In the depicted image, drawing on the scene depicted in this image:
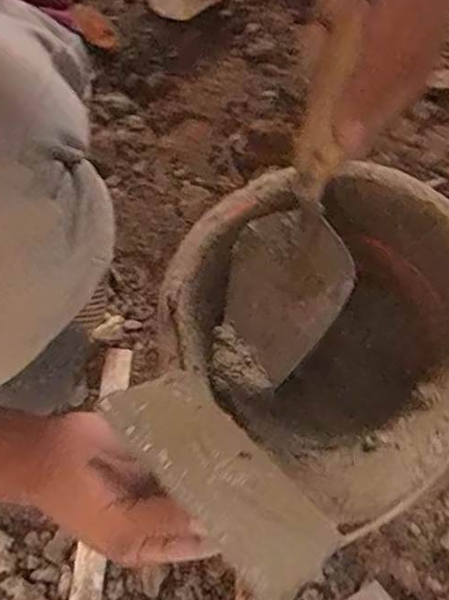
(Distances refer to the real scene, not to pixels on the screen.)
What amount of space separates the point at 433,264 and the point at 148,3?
0.450 metres

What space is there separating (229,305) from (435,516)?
29.2 centimetres

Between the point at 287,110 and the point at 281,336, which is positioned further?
the point at 287,110

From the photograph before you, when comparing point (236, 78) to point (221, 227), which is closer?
point (221, 227)

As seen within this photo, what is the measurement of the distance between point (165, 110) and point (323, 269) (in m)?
0.324

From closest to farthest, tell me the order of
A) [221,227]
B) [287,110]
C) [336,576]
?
[221,227] → [336,576] → [287,110]

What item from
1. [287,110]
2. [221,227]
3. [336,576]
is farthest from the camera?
[287,110]

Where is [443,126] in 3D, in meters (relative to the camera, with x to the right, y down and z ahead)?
(0.234, -0.185, 0.635)

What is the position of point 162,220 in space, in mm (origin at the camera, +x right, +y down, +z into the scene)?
(-64, -84, 632)

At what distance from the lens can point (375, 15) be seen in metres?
0.339

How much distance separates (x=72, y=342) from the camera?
58.6cm

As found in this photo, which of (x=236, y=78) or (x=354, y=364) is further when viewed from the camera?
(x=236, y=78)

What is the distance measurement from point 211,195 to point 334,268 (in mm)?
226

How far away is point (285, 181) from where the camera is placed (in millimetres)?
463

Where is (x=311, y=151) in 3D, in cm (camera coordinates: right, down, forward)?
(5.5, -9.5, 38.2)

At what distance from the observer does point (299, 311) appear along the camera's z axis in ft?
1.500

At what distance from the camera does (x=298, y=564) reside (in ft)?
0.993

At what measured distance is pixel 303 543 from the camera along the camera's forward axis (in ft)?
1.027

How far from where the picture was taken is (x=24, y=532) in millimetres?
558

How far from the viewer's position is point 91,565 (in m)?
0.538

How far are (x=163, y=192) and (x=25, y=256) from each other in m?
0.440

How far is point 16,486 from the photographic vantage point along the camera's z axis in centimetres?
34.6

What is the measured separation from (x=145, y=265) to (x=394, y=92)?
340mm
